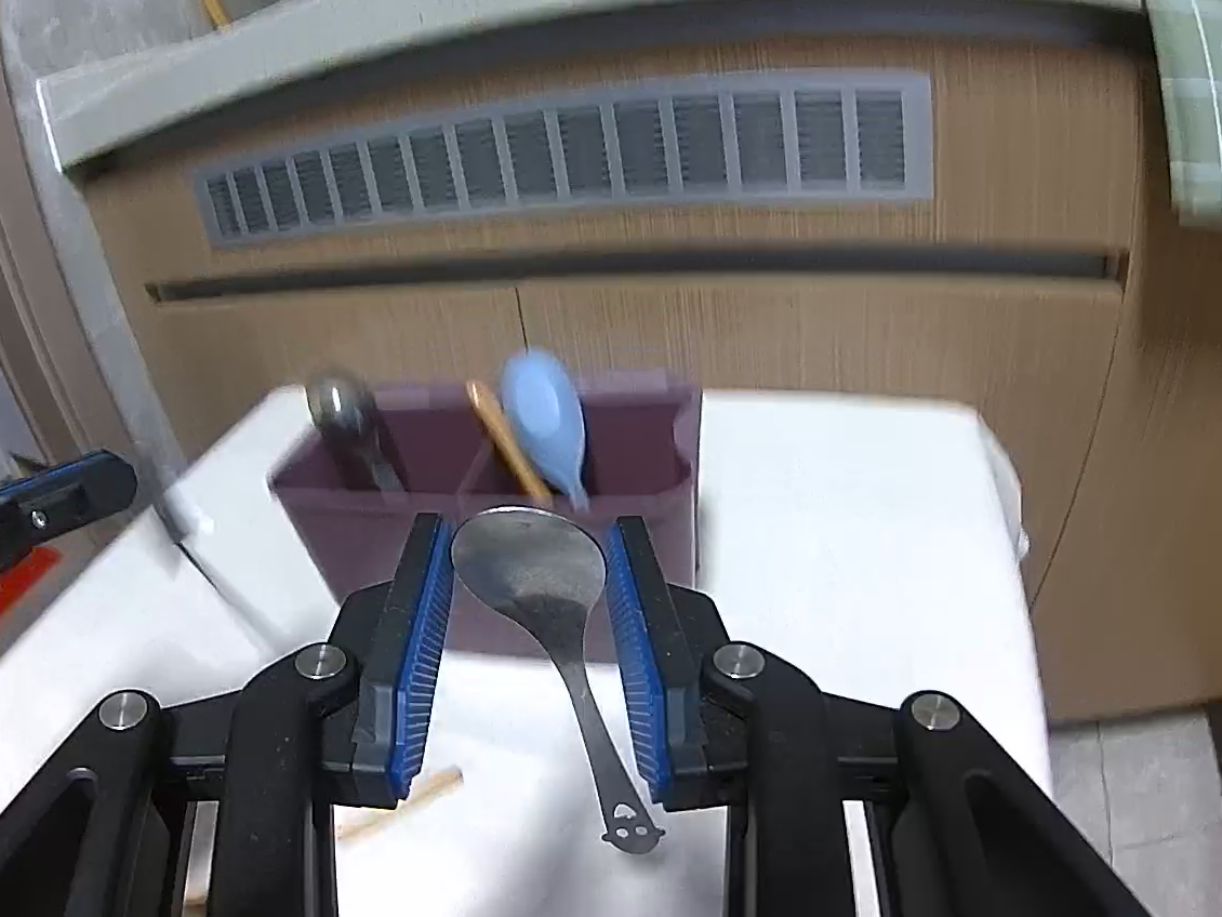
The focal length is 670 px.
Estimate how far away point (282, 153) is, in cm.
49.4
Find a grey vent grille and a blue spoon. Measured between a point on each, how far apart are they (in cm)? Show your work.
Grey vent grille: at (788, 135), depth ~ 35.9 cm
Blue spoon: at (542, 403), depth ~ 29.4 cm
Offset across the image ~ 21.4 cm
Depth offset = 35.9 - 29.4 = 6.5 cm
Straight-line distance = sqrt(offset across the image**2 + depth offset**2) = sqrt(21.4**2 + 6.5**2) = 22.4 cm
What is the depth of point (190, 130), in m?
0.518
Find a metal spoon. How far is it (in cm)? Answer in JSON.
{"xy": [530, 565], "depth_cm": 11.9}
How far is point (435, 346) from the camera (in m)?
0.532
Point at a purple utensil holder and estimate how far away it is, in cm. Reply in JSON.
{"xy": [643, 417], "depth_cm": 29.9}
